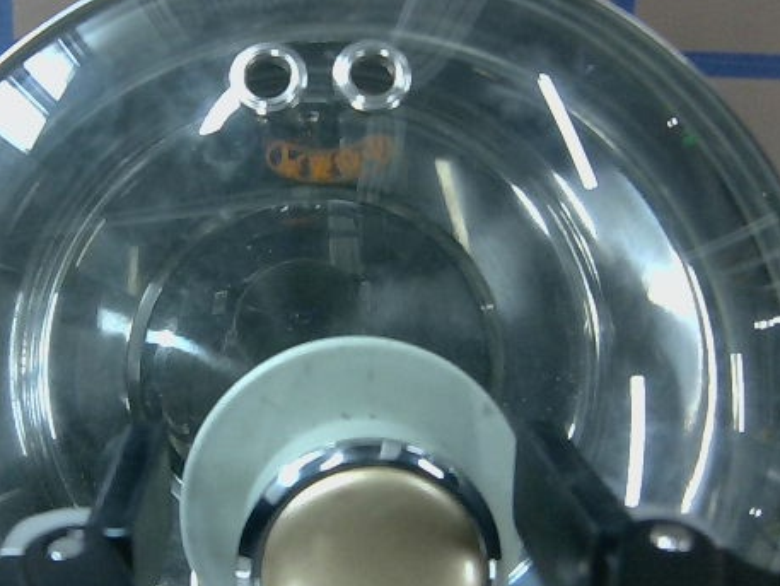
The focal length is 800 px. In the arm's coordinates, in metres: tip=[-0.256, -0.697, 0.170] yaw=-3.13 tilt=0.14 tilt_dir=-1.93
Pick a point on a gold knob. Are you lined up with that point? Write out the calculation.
Gold knob: pixel (371, 552)
Going straight down, the gripper lands at: (342, 464)
Offset right in the picture ≈ 0.002 m
Offset up in the picture ≈ -0.006 m
Picture right, in the arm's axes = (cos(yaw), sin(yaw)) = (cos(-3.13), sin(-3.13)) = (-1.000, -0.012)
Picture up, in the arm's axes = (-sin(yaw), cos(yaw)) = (0.012, -1.000)
Move = offset right × picture right + offset up × picture up = 0.002 × (-1.000, -0.012) + (-0.006) × (0.012, -1.000) = (-0.002, 0.006) m
New position = tip + move = (-0.256, -0.697) + (-0.002, 0.006) = (-0.258, -0.691) m
Length of the move = √((-0.002)² + 0.006²) = 0.006 m
Lined up (within 0.02 m)? 0.006 < 0.02, so yes
